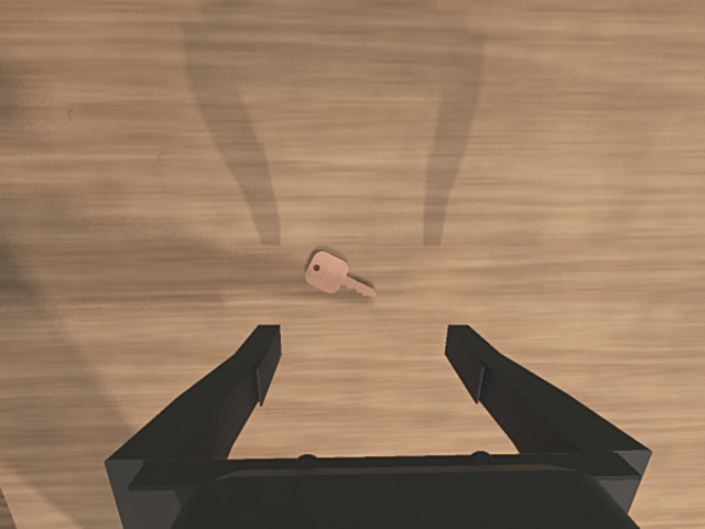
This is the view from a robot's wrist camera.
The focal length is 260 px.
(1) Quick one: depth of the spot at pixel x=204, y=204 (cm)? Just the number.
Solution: 14.7
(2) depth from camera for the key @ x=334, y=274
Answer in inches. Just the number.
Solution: 6.2
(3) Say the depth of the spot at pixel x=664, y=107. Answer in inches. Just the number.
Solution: 5.7
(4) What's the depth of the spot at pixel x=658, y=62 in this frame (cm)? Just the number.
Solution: 14.0
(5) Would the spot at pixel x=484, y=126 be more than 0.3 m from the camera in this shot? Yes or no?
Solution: no
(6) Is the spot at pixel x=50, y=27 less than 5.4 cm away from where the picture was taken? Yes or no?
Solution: no
